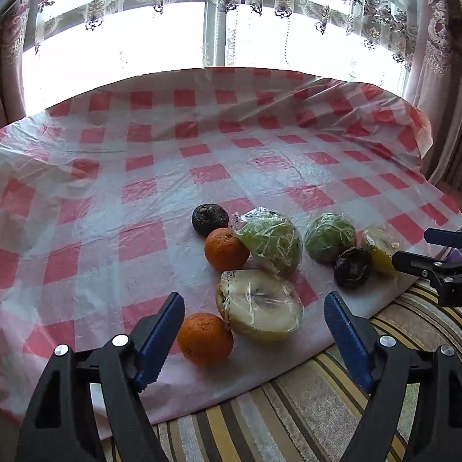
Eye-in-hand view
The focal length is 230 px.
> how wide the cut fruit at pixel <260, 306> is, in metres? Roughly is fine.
Best guess: 0.06 m.
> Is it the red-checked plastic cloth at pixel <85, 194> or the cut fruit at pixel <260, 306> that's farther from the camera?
The red-checked plastic cloth sits farther back.
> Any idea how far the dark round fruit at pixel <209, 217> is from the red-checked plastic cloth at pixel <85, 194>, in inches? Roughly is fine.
Around 10 in.
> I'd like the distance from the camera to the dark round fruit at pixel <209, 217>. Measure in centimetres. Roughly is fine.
Estimated at 23 cm.
